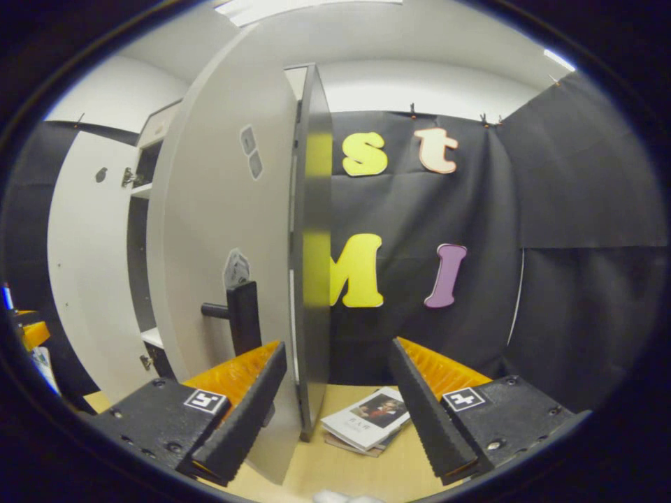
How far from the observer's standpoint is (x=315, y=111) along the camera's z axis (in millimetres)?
366

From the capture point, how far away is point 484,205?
74.7 cm

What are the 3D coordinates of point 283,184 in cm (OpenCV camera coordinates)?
(-7.2, -10.7, 29.4)

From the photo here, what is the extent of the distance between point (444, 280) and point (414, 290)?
0.129 meters

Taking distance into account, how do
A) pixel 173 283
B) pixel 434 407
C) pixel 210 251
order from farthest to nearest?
1. pixel 210 251
2. pixel 173 283
3. pixel 434 407

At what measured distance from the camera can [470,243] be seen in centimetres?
76.0

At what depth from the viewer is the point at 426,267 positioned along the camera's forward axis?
791mm

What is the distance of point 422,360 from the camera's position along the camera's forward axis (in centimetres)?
11.0

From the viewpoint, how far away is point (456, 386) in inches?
2.98

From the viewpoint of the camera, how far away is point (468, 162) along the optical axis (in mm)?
757

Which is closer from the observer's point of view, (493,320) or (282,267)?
(282,267)

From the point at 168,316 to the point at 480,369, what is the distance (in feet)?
3.730

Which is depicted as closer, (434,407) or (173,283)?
(434,407)

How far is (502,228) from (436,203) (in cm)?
31.7

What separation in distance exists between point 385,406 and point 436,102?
1.472 meters

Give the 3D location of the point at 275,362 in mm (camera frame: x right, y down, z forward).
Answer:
(-37, 78, 120)

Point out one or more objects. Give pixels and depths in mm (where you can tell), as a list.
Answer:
- booklet (366, 419): 416 mm
- dark handle (237, 311)

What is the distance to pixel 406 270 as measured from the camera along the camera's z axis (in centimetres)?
80.2
